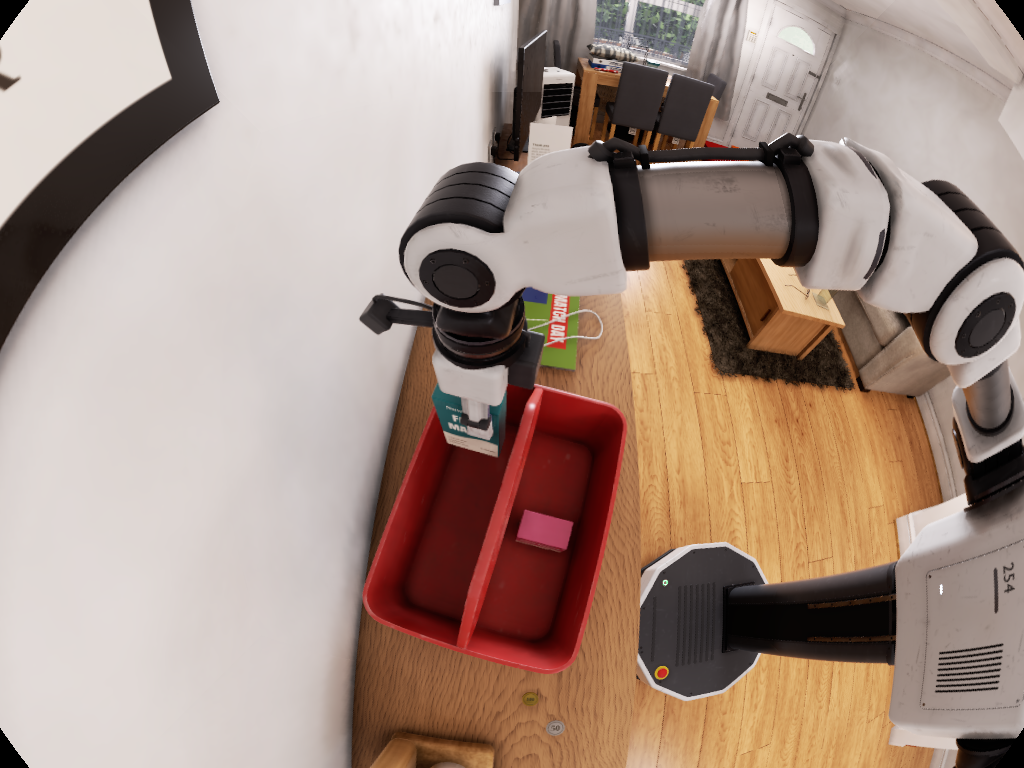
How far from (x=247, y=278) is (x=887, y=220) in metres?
0.378

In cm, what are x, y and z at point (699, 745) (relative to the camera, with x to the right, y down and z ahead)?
(74.5, 143.6, 83.3)

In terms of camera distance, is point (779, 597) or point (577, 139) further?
point (577, 139)

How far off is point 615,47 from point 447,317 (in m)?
3.522

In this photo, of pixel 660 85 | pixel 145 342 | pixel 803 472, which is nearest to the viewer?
pixel 145 342

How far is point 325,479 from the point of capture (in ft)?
1.215

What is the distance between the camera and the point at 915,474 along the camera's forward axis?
137.9cm

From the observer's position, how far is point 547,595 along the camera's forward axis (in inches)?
18.59

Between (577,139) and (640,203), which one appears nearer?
(640,203)

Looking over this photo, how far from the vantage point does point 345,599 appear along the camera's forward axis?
1.327 ft

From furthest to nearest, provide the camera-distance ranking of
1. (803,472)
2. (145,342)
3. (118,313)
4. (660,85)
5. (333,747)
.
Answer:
(660,85), (803,472), (333,747), (145,342), (118,313)

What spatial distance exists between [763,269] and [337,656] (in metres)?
2.163

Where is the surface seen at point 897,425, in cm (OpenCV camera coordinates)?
(266.2, 28.7, 156.2)

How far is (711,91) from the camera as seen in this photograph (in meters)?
1.975

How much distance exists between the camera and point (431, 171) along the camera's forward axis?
65.8cm

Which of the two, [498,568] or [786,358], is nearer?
[498,568]

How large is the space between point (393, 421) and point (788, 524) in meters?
1.737

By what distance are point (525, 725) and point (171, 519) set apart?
51.3 cm

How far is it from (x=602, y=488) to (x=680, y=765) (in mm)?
1496

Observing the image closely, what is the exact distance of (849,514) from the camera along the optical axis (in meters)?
1.300

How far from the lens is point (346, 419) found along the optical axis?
42.4cm

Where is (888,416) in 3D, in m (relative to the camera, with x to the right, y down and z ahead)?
(2.567, 0.222, 1.596)

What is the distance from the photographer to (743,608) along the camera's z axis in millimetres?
841
